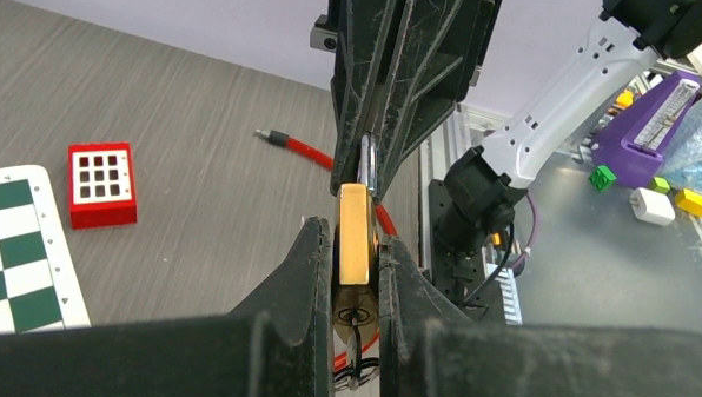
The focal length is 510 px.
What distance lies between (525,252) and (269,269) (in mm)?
346

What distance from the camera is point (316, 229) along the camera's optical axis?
136 millimetres

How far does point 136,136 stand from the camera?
0.66 meters

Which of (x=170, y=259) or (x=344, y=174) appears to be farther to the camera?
(x=170, y=259)

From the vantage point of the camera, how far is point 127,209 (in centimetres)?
55.9

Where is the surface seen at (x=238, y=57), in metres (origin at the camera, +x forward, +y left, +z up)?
(0.841, 0.185, 0.234)

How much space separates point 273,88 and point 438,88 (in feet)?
2.02

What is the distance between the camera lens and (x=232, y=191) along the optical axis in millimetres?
646

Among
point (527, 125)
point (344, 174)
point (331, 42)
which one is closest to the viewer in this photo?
point (344, 174)

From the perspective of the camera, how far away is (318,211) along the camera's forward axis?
26.11 inches

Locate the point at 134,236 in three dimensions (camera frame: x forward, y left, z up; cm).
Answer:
(57.1, 23.7, -4.1)

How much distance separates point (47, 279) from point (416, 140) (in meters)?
0.46

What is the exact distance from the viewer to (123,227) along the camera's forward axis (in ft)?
1.88

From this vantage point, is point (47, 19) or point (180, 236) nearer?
point (180, 236)

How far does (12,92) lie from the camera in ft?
2.14

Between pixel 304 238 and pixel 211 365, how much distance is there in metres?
0.10

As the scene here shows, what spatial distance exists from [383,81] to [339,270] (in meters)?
0.08

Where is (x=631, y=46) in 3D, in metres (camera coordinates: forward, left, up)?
(0.461, -0.265, 0.143)

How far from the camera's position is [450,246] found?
65.7cm

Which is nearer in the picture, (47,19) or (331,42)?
(331,42)

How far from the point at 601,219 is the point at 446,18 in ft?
2.43

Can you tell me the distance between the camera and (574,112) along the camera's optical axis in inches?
19.99

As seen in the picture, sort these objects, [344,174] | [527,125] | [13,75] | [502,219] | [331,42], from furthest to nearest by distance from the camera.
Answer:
[13,75] → [502,219] → [527,125] → [331,42] → [344,174]
